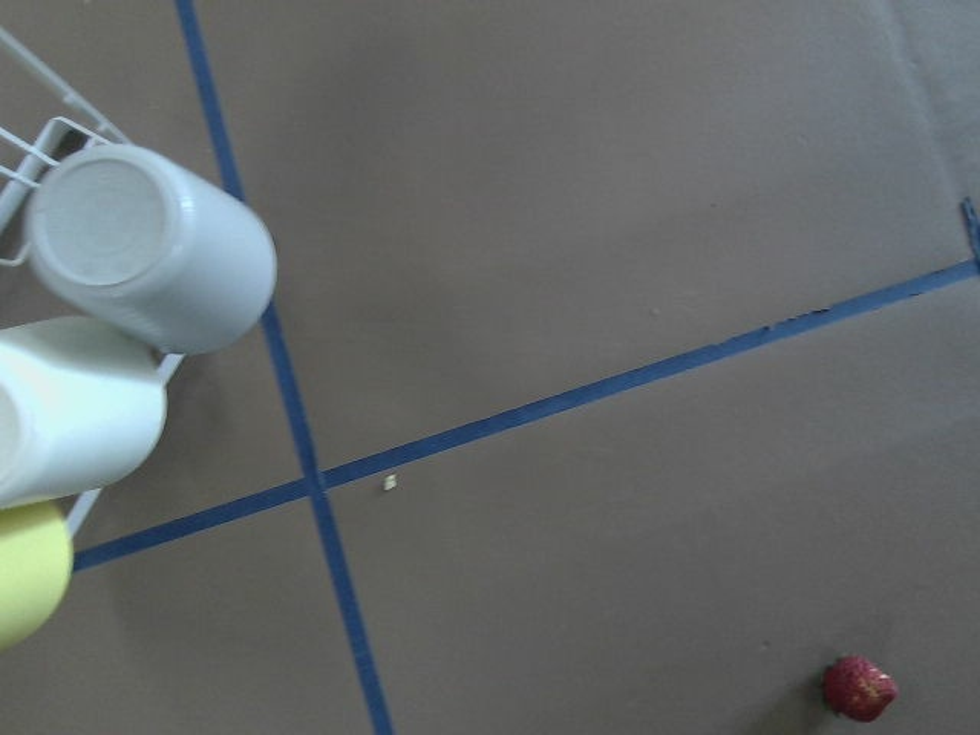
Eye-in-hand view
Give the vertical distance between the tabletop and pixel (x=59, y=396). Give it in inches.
Its height is 5.7 inches.
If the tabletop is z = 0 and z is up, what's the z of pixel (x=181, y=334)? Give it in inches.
It's 4.0 inches up.
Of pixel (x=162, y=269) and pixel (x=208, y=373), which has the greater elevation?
It's pixel (x=162, y=269).
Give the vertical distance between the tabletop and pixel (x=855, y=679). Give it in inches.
It's 0.8 inches up.
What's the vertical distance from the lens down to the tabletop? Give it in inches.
It's 15.5 inches up.
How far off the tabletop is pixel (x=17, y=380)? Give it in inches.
It's 6.1 inches up.
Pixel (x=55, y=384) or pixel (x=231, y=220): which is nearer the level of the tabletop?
Pixel (x=231, y=220) is lower.
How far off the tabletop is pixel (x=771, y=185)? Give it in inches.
Its height is 0.0 inches.
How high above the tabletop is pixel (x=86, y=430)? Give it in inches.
Its height is 5.2 inches.
